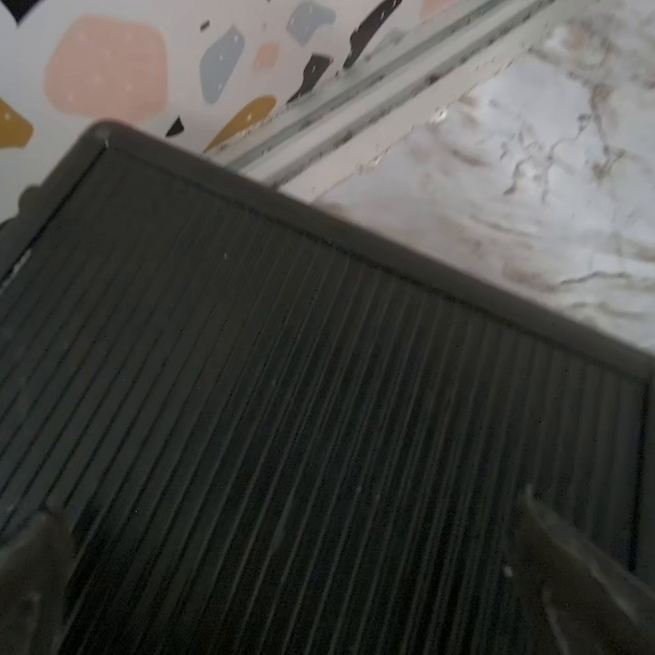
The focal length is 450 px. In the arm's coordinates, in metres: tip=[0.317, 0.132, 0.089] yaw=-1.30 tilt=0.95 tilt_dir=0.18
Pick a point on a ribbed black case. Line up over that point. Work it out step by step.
Ribbed black case: at (281, 409)
Going straight down, the gripper lands at: (283, 525)
Gap right in the picture ≈ -0.001 m
Gap up in the picture ≈ 0.025 m
Picture right, in the arm's axes = (cos(yaw), sin(yaw)) = (cos(-1.30), sin(-1.30)) = (0.267, -0.964)
Picture up, in the arm's axes = (-sin(yaw), cos(yaw)) = (0.964, 0.267)
Move = gap right × picture right + gap up × picture up = -0.001 × (0.267, -0.964) + 0.025 × (0.964, 0.267) = (0.024, 0.008) m
Target = tip + move = (0.317, 0.132) + (0.024, 0.008) = (0.341, 0.140) m
Length of the move = √(0.024² + 0.008²) = 0.025 m
Lined up to begin with (within 0.02 m)? 0.025 ≥ 0.02, so no
